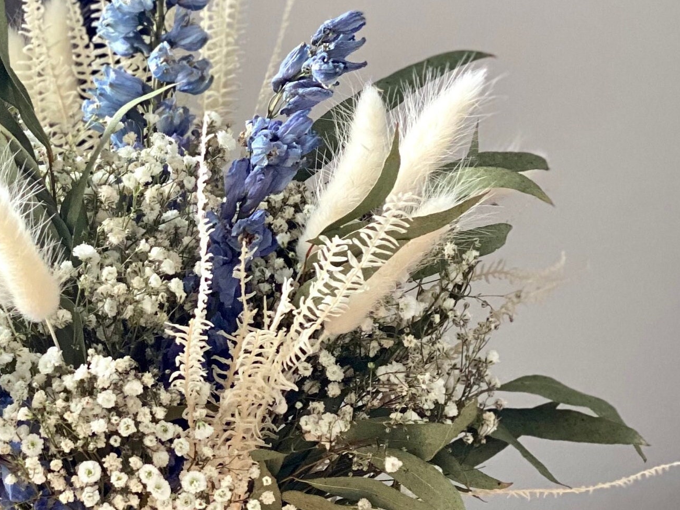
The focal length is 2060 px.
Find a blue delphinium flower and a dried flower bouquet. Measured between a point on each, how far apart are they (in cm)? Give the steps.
Blue delphinium flower: pixel (275, 156), depth ≈ 62.6 cm
Dried flower bouquet: pixel (130, 347), depth ≈ 64.9 cm
Offset in the image plane ≈ 7.3 cm
Depth offset = 64.9 - 62.6 = 2.3 cm
Straight-line distance = √(offset in the image plane² + depth offset²) = √(7.3² + 2.3²) = 7.7 cm
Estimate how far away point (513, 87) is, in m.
0.91
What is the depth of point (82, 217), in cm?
65.5
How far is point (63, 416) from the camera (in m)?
0.63
